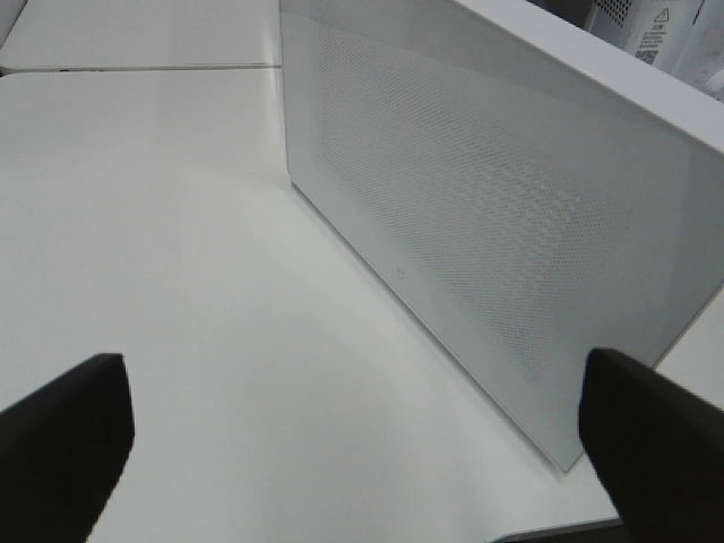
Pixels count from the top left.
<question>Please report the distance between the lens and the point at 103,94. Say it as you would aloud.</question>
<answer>sixty-two centimetres</answer>
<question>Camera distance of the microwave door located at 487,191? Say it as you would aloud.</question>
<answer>thirty centimetres</answer>
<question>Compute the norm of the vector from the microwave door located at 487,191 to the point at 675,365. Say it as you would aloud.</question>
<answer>twenty-four centimetres</answer>
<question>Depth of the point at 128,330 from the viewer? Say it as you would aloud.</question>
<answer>forty-two centimetres</answer>
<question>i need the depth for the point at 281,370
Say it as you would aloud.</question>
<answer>forty centimetres</answer>
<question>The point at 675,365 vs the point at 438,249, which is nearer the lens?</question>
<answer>the point at 438,249</answer>
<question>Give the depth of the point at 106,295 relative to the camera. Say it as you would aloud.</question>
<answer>forty-four centimetres</answer>
